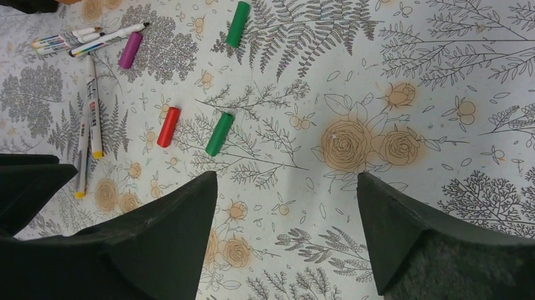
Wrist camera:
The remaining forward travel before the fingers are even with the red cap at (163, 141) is 10.8 centimetres.
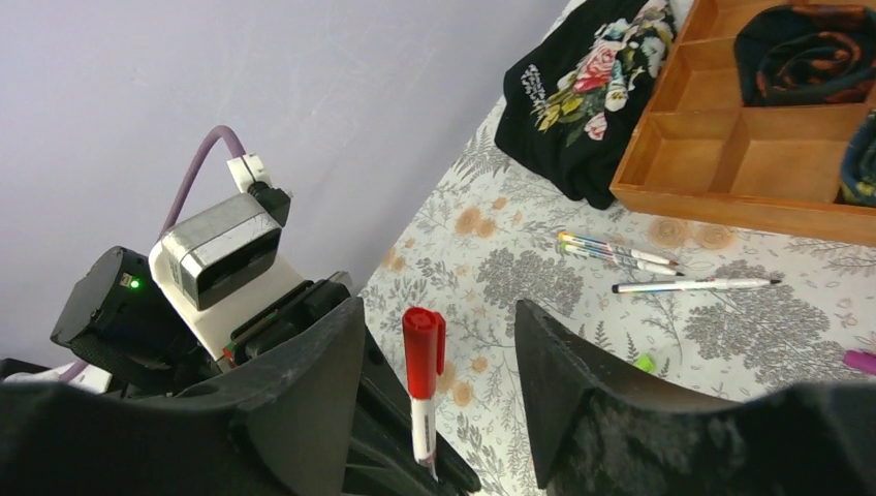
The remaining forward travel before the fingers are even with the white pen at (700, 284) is 14.4 centimetres.
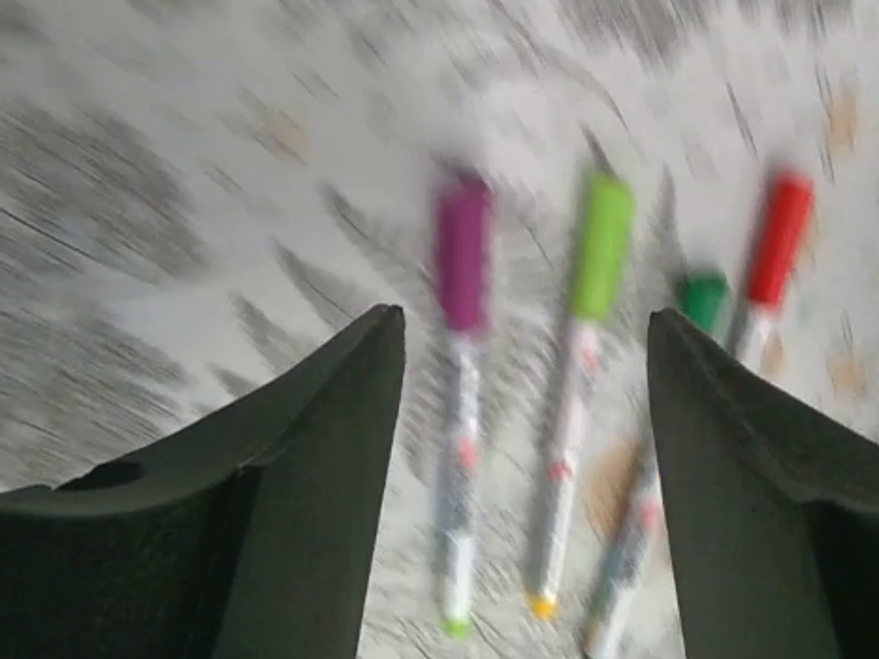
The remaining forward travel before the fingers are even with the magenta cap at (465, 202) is 6.1 centimetres.
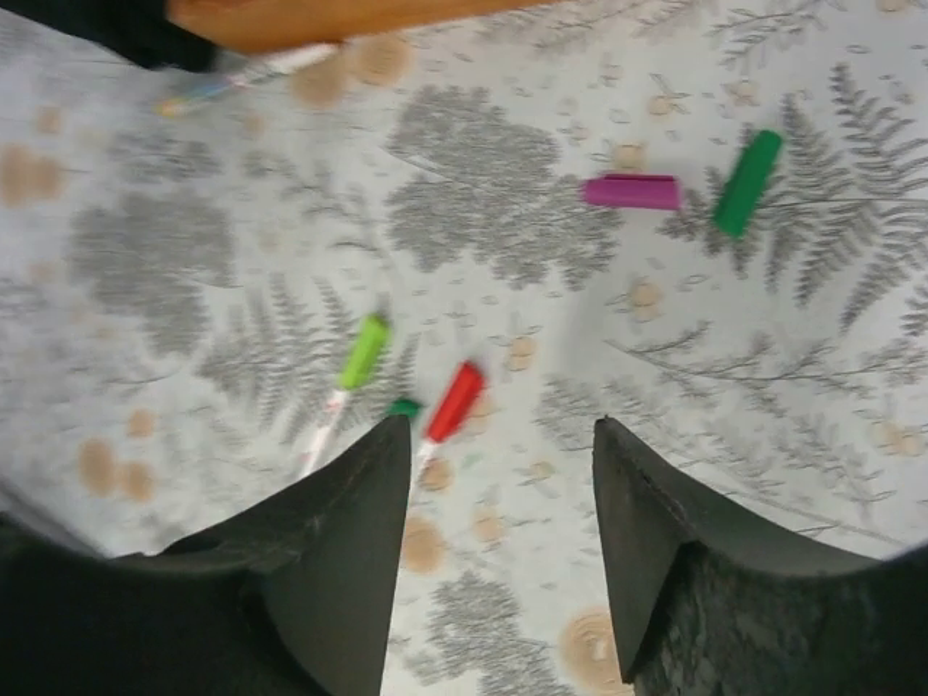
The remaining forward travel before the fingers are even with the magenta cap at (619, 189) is 14.1 centimetres.
